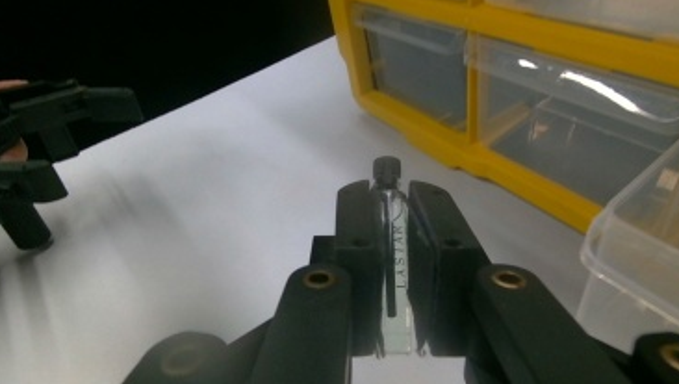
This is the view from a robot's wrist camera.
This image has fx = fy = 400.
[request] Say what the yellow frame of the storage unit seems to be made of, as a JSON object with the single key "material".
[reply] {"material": "plastic"}
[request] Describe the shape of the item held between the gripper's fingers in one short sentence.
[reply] It is a slim, upright cylinder with a narrower cap on top.
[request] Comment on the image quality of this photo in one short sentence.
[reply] The photo is somewhat soft and grainy, with little fine detail.
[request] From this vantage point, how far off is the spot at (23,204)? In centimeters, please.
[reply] 31.4
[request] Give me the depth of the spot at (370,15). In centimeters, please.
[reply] 30.0
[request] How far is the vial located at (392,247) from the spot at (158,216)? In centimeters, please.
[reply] 29.6
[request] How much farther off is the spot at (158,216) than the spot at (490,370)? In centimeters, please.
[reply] 27.2
